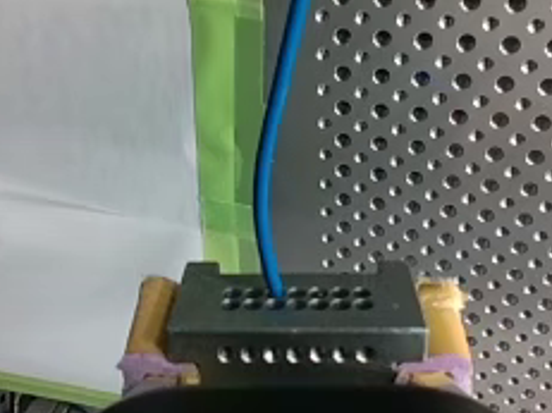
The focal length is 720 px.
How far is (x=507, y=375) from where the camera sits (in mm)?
470

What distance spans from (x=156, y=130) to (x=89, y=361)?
0.816 ft

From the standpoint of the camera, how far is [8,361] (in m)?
0.627

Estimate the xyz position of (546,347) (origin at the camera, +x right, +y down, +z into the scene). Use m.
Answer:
(0.168, 0.088, 0.446)

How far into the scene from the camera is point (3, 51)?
435 millimetres

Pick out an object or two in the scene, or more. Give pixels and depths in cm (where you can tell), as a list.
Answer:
- green tape (228, 75): 39.0 cm
- connector (295, 313)

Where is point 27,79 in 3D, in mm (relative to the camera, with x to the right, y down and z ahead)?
(-151, -77, 442)

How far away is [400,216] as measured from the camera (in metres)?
0.415

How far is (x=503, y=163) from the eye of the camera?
0.377 meters

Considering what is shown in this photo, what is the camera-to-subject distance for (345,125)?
0.389 m

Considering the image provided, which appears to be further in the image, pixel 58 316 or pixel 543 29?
pixel 58 316

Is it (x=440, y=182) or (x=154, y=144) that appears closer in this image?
(x=440, y=182)

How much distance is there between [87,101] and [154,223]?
9.1 centimetres

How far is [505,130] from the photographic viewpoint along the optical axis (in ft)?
1.199

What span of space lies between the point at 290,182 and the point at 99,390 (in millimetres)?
299

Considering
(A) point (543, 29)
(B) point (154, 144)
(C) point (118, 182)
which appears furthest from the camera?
(C) point (118, 182)

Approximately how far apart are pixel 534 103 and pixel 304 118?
11.9 centimetres

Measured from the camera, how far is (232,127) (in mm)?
410
